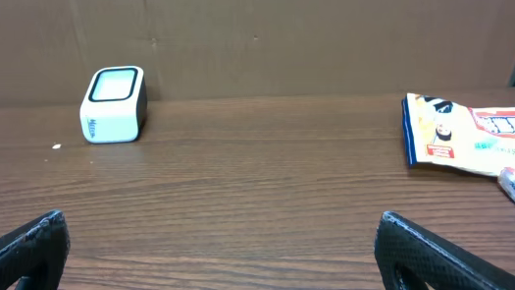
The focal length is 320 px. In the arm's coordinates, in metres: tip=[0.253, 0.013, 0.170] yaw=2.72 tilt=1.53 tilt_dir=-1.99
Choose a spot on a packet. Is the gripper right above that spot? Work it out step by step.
Packet: at (479, 141)
Where the gripper would land: below the picture
Offset right in the picture: about 0.297 m
Offset up in the picture: about 0.254 m
Picture right, in the arm's axes = (cos(yaw), sin(yaw)) = (cos(2.72), sin(2.72)) = (-0.912, 0.409)
Picture up, in the arm's axes = (-sin(yaw), cos(yaw)) = (-0.409, -0.912)
Move = offset right * picture right + offset up * picture up = 0.297 * (-0.912, 0.409) + 0.254 * (-0.409, -0.912) = (-0.375, -0.110) m
Target = tip + move = (0.253, 0.013) + (-0.375, -0.110) = (-0.122, -0.097) m
Length of the move = sqrt((-0.375)^2 + (-0.110)^2) = 0.391 m
Lined up (within 0.02 m)? 0.391 >= 0.02, so no
